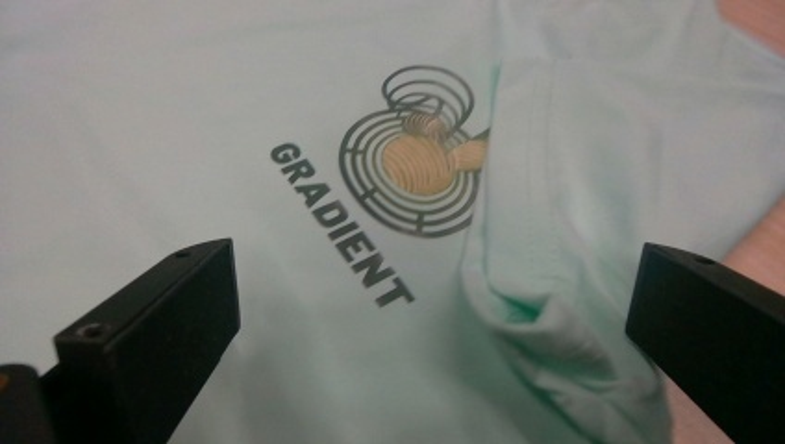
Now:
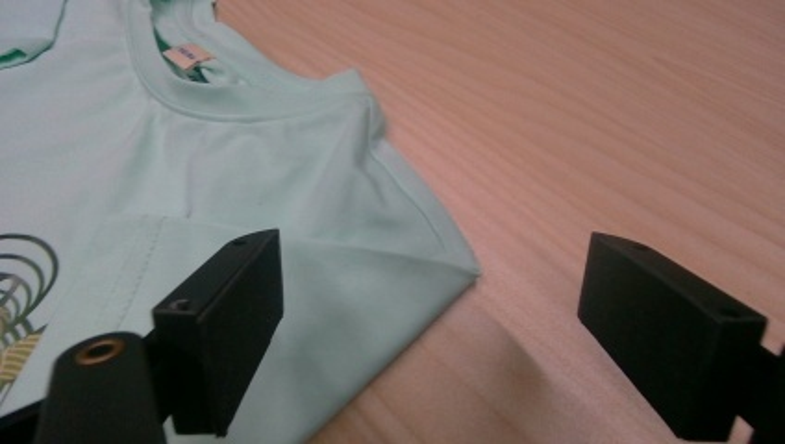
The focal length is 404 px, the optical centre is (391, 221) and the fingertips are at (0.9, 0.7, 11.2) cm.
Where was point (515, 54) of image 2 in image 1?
out of view
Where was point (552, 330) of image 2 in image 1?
out of view
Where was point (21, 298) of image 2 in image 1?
[449, 114]
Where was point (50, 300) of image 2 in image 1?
[476, 116]
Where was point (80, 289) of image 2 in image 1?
[502, 107]
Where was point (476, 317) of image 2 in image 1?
out of view
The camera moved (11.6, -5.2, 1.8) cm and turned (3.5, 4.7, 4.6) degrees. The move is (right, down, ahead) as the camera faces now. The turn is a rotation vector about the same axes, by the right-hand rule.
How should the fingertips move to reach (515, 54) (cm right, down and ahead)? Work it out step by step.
Same point in image 1: out of view, so can't triangulate
Depth ≈ 19.1 cm
Right of the camera = (x - centre x) × depth / focal length = (515 - 391) × 19.1 / 404 = 5.9 cm
Down from the camera = (y - centre y) × depth / focal length = (54 - 221) × 19.1 / 404 = -7.9 cm
From the fingertips = (right, down, depth) - fingertips = (5.9, -7.9, 19.1) - (0.9, 0.7, 11.2) = (5.0, -8.6, 7.9) cm
If I closed now, would that point be between the fingertips? no
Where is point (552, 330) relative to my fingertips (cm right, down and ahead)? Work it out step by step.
Same point in image 1: out of view, so can't triangulate
Depth ≈ 11.9 cm
Right of the camera = (x - centre x) × depth / focal length = (552 - 391) × 11.9 / 404 = 4.7 cm
Down from the camera = (y - centre y) × depth / focal length = (330 - 221) × 11.9 / 404 = 3.2 cm
From the fingertips = (right, down, depth) - fingertips = (4.7, 3.2, 11.9) - (0.9, 0.7, 11.2) = (3.8, 2.5, 0.7) cm
If I closed now, would that point be between the fingertips? no
